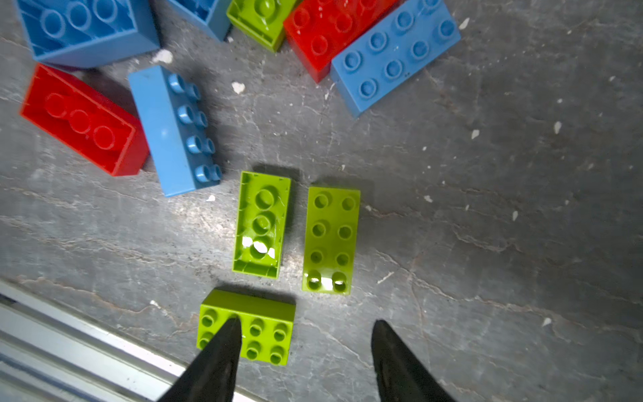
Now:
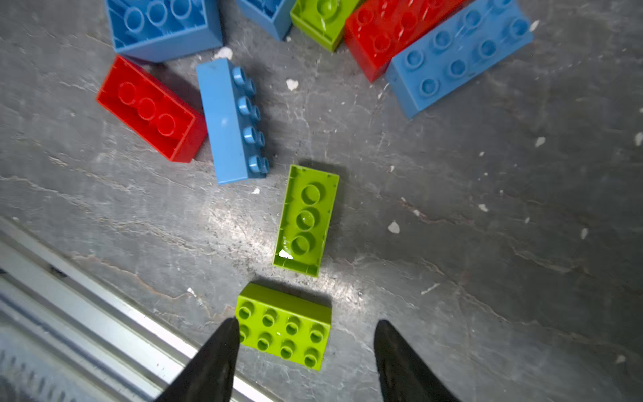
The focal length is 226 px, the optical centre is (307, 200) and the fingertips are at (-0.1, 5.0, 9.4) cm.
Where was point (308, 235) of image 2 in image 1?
[266, 238]
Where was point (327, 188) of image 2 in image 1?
[280, 191]
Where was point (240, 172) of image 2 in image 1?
[187, 184]
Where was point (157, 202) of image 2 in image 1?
[108, 217]
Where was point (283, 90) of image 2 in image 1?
[229, 94]
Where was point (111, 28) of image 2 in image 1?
[27, 34]
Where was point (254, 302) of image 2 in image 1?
[217, 309]
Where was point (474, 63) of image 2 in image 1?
[409, 63]
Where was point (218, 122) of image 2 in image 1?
[158, 134]
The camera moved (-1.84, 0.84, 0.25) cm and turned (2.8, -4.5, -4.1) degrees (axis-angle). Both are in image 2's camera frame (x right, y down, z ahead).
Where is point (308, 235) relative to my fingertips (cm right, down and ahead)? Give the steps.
Match in image 1: (266, 238)
Lens distortion: small
Corrected for the turn = (266, 238) rotated by (-2.8, 4.5, 4.1) degrees = (281, 247)
Parallax in x = 281 - 308 = -27 px
Pixels from centre = 281 - 307 = -26 px
Depth = (focal length * move right - pixels from centre * move ahead) / parallax = (226 * (-1.84) - (-26) * 0.25) / (-27) = (-415.84 - (-6.5)) / (-27) = -409.34 / (-27) = 15.2 cm
Right of the camera: about 0.1 cm
Down from the camera: about 2.2 cm
From the fingertips = (right, down, depth) - fingertips = (0.1, 2.2, 15.2) - (-0.1, 5.0, 9.4) = (0.2, -2.8, 5.8) cm
Between the fingers? no
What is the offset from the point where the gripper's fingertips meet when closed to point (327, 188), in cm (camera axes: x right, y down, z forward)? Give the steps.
Match in image 1: (280, 191)
Lens distortion: small
Corrected for the turn = (280, 191) rotated by (-2.8, 4.5, 4.1) degrees = (298, 201)
Parallax in x = 298 - 327 = -29 px
Pixels from centre = 298 - 307 = -9 px
Depth = (focal length * move right - pixels from centre * move ahead) / parallax = (226 * (-1.84) - (-9) * 0.25) / (-29) = (-415.84 - (-2.25)) / (-29) = -413.59 / (-29) = 14.3 cm
Right of the camera = (x - centre x) * depth / focal length = (327 - 307) * 14.3 / 226 = 1.3 cm
Down from the camera = (y - centre y) * depth / focal length = (188 - 200) * 14.3 / 226 = -0.8 cm
From the fingertips = (right, down, depth) - fingertips = (1.3, -0.8, 14.3) - (-0.1, 5.0, 9.4) = (1.4, -5.8, 4.9) cm
Between the fingers? no
